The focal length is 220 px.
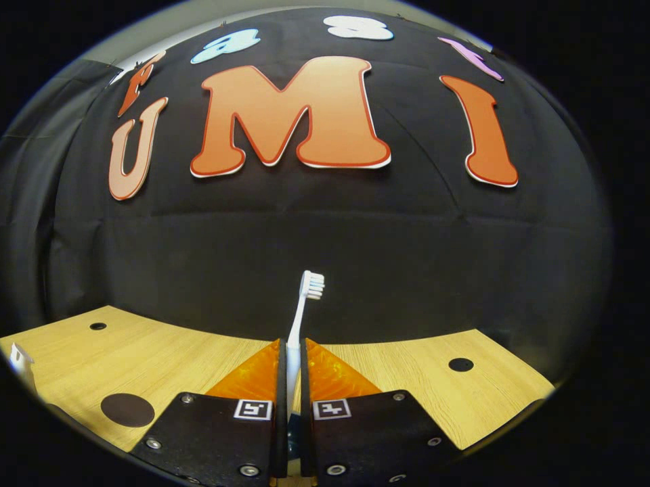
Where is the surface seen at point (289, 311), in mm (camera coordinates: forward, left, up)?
(373, 62, -141)

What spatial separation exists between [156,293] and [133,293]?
0.110 meters

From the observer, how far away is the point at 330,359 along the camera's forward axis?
0.111 m

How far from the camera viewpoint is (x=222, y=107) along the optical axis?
0.979ft

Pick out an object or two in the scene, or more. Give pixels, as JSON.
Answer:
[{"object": "toothbrush", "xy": [307, 284]}]

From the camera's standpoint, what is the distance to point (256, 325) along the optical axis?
1.249 ft

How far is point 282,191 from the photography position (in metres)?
0.331

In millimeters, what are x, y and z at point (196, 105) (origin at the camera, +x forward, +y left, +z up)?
(300, 249, 334)

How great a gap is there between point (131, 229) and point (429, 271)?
2.154 feet

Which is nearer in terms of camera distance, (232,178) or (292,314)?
(232,178)

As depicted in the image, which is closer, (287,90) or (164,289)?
(287,90)

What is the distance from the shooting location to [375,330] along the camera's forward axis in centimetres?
37.6

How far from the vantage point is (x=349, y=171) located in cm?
31.6

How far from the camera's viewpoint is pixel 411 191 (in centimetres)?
31.7

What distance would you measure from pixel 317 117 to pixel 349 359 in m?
0.471

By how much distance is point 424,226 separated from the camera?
0.328 meters

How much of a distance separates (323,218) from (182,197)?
276mm
